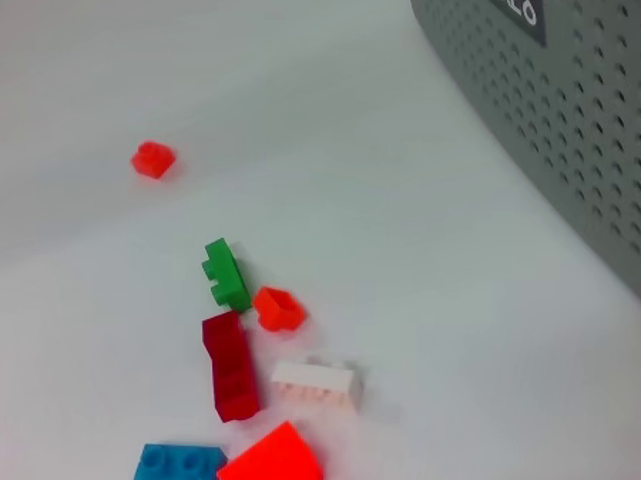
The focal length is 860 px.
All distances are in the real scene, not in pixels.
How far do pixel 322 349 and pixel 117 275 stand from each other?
11.3 cm

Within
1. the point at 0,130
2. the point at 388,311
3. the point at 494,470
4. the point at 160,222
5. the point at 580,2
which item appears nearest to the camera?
the point at 580,2

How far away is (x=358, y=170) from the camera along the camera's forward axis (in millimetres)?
401

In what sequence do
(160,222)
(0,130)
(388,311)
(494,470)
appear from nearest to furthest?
(494,470) → (388,311) → (160,222) → (0,130)

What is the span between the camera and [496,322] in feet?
1.078

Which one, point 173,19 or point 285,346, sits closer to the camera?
point 285,346

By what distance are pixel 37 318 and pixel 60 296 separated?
1.4 cm

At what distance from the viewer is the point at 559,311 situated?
0.325 meters

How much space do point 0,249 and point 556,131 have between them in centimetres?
27.7

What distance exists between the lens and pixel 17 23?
57.4 centimetres

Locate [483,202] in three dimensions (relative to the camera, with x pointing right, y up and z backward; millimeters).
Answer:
(70, 16, -368)

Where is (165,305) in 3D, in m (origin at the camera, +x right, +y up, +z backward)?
(-0.068, -0.029, -0.379)

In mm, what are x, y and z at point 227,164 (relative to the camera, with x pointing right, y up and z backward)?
(-46, 38, -428)

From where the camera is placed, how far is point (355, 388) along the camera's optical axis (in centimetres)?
31.8

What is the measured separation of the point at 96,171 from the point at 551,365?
25.8 cm

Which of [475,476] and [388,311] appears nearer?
[475,476]

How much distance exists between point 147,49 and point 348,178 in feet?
0.605

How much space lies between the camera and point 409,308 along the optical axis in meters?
0.343

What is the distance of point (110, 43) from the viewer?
52.7cm

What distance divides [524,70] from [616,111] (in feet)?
0.183

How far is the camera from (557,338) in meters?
0.318

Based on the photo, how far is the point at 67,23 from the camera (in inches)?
21.91

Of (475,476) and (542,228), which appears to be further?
(542,228)
